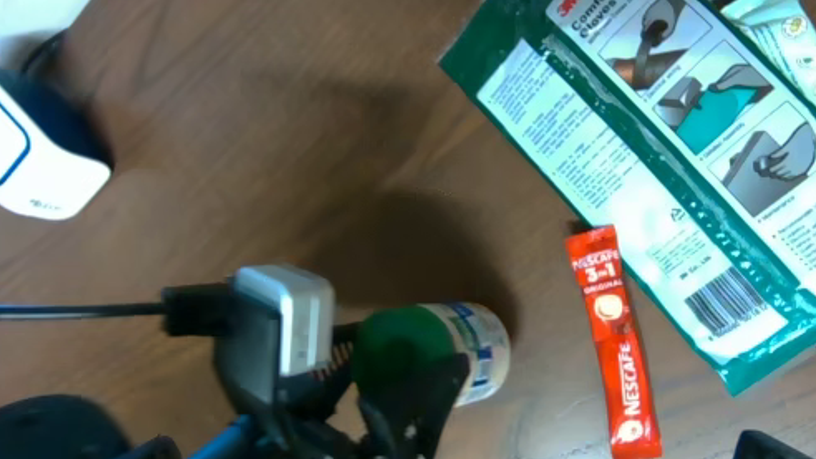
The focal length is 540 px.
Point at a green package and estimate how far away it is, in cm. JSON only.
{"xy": [682, 146], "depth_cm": 31.2}
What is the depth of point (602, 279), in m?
0.345
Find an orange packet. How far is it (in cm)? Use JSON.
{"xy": [591, 246], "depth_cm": 34.7}
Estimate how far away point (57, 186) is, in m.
0.490
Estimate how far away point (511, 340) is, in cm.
38.6
